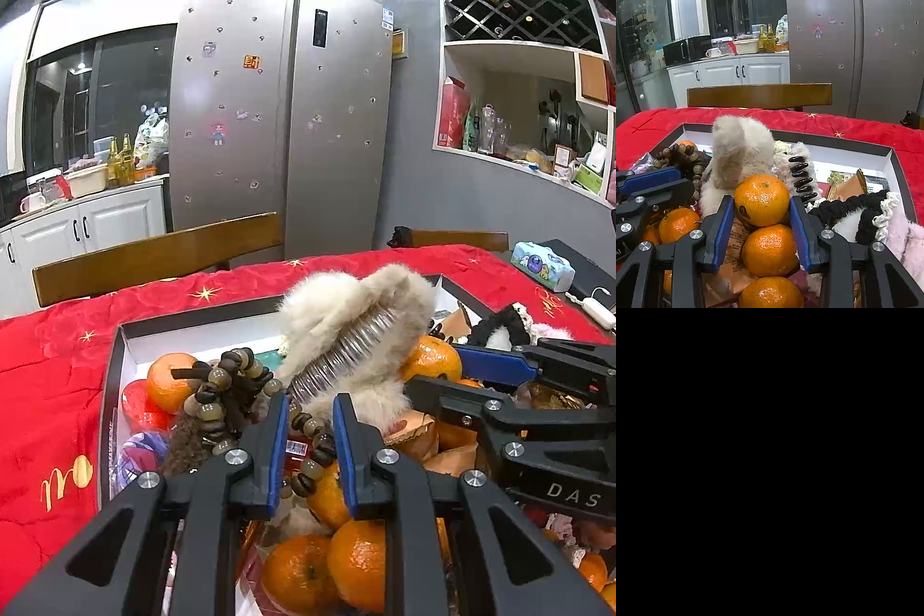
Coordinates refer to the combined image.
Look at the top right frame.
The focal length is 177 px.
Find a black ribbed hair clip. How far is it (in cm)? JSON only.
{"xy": [802, 179], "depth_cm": 13.2}
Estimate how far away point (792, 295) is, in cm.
7.8
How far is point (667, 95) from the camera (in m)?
1.830
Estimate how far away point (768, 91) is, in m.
0.566
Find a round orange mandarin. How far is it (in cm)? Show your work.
Location: (761, 200)
Opposite edges: (757, 174), (766, 226)
Apparent size = √((766 - 757)² + (226 - 174)²) = 53 px
True size ≈ 3.6 cm
Distance = focal length × true size / apparent size = 177 × 3.6 / 53 = 12.0 cm
